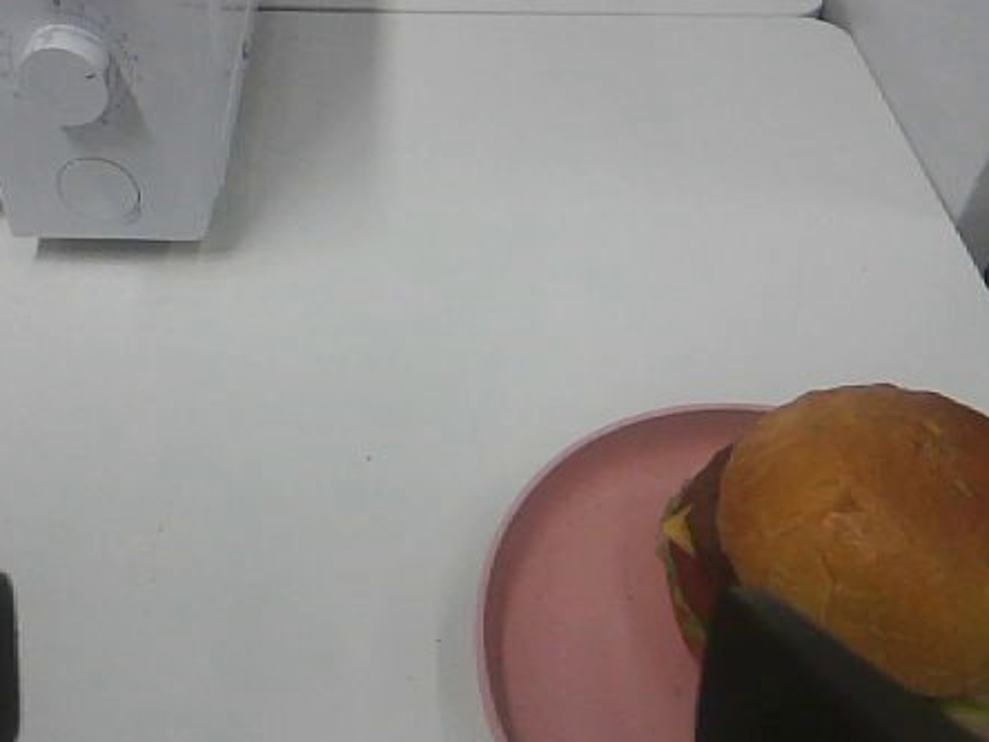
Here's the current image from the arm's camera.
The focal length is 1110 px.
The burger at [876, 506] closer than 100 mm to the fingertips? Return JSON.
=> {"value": false}
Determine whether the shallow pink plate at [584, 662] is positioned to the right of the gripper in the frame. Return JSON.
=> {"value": true}
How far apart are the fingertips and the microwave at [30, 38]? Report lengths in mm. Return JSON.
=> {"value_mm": 385}
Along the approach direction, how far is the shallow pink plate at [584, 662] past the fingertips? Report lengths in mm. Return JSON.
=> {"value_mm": 205}
